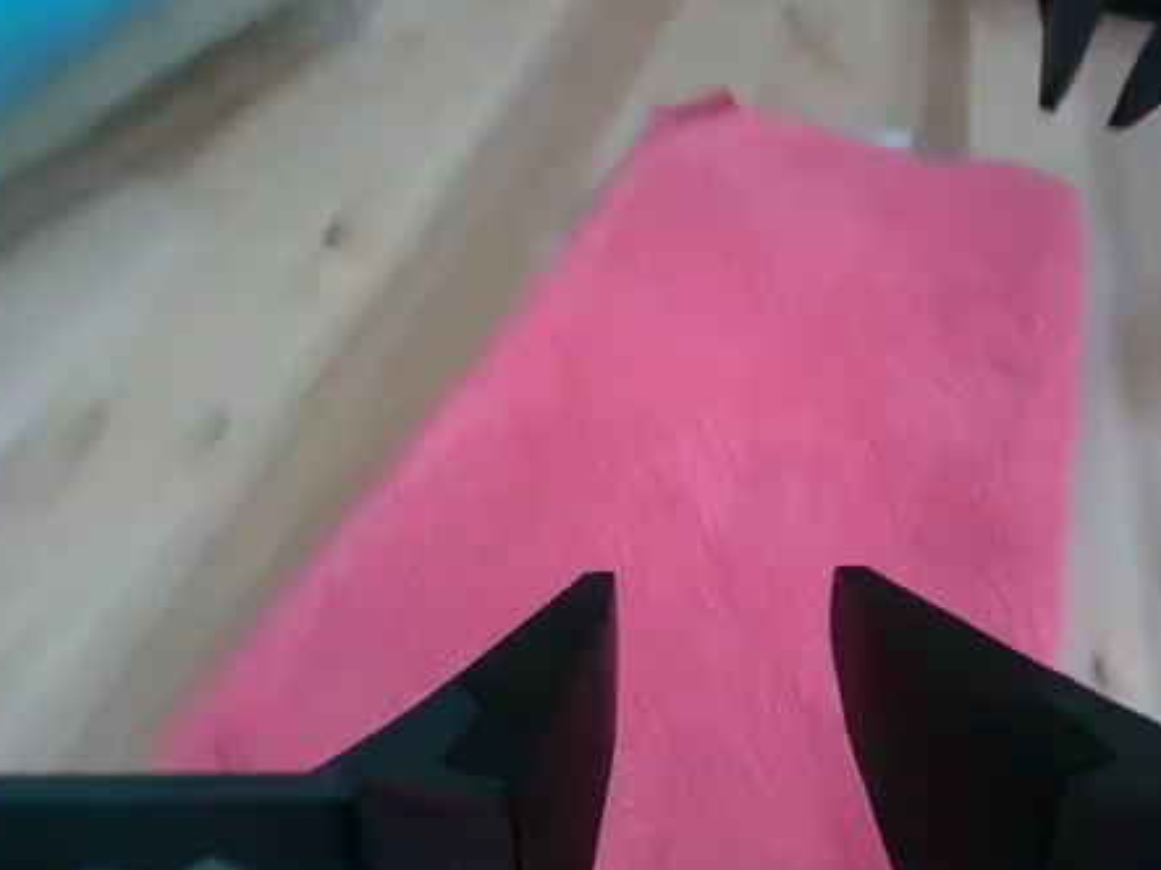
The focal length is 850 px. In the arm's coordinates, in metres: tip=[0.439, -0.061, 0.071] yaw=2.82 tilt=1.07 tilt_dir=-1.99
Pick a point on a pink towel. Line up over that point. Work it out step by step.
Pink towel: pixel (766, 402)
Going straight down, the gripper lands at: (632, 800)
Error right in the image ≈ 0.036 m
Error up in the image ≈ 0.108 m
Image right, in the arm's axes = (cos(yaw), sin(yaw)) = (cos(2.82), sin(2.82)) = (-0.949, 0.316)
Image up, in the arm's axes = (-sin(yaw), cos(yaw)) = (-0.316, -0.949)
Move = error right × image right + error up × image up = 0.036 × (-0.949, 0.316) + 0.108 × (-0.316, -0.949) = (-0.068, -0.091) m
Goal = tip + move = (0.439, -0.061) + (-0.068, -0.091) = (0.371, -0.152) m
Distance to move = √((-0.068)² + (-0.091)²) = 0.114 m
Already lined up (within 0.02 m)? 0.114 ≥ 0.02, so no
